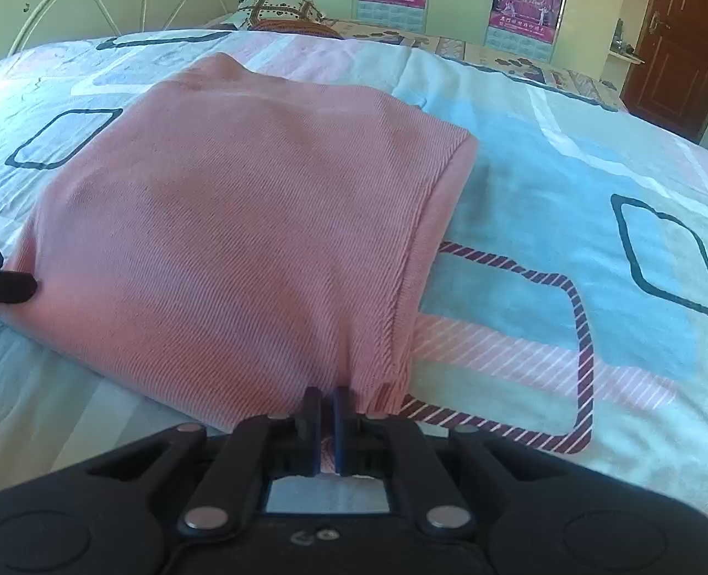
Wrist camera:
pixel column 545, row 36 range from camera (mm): 1850
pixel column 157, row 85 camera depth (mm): 271
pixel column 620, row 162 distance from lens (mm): 331
